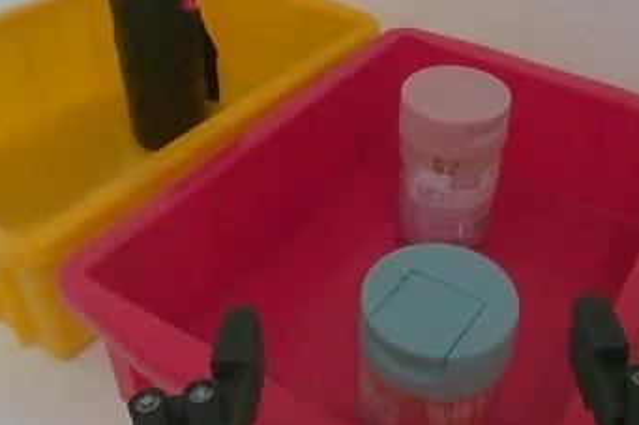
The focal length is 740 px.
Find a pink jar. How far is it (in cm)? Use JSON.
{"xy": [452, 105], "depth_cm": 32.5}
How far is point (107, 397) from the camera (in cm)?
29.3
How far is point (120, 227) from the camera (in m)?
0.272
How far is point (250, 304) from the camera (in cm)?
33.1
